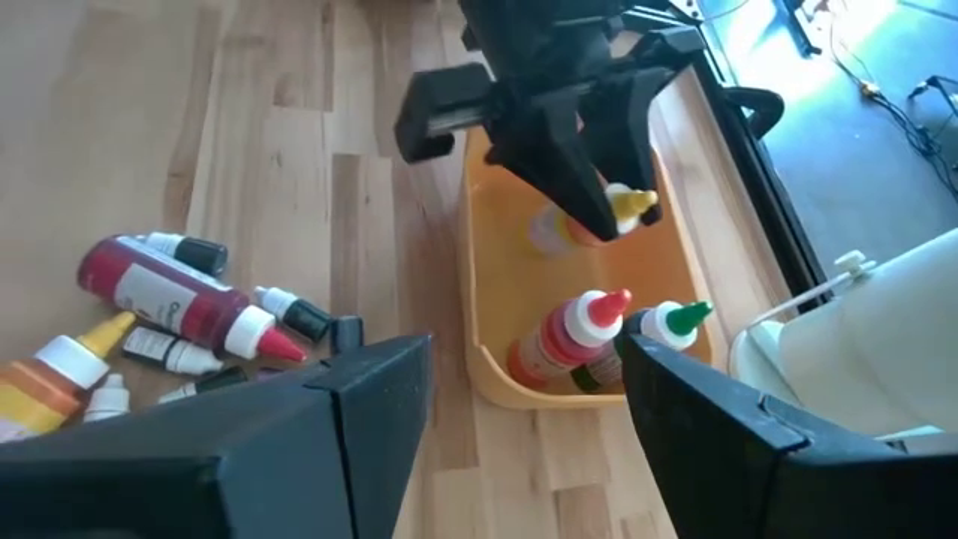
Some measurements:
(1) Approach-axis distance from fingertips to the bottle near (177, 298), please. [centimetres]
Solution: about 13.6cm
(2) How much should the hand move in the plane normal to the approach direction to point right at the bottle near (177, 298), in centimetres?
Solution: left by 17.3cm, down by 4.7cm
